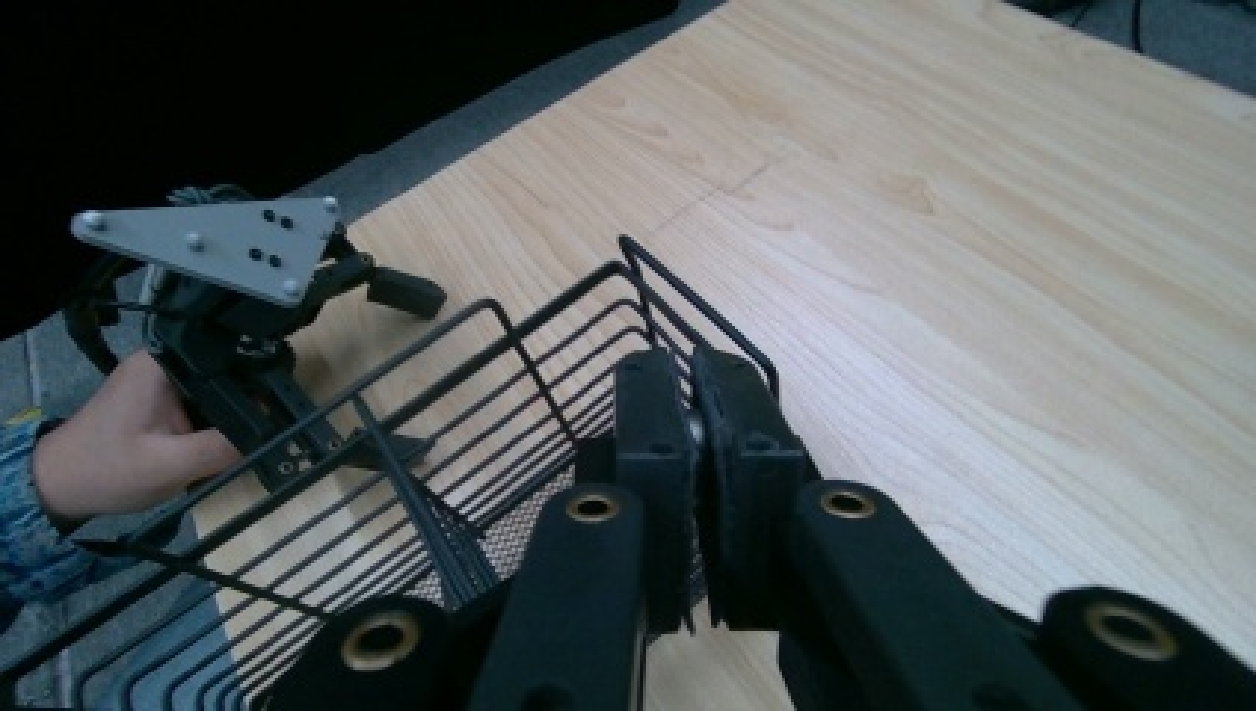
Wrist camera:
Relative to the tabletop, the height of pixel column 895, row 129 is 0 mm.
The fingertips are 182 mm off the tabletop.
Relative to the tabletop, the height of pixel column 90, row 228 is 159 mm.
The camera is 281 mm above the tabletop.
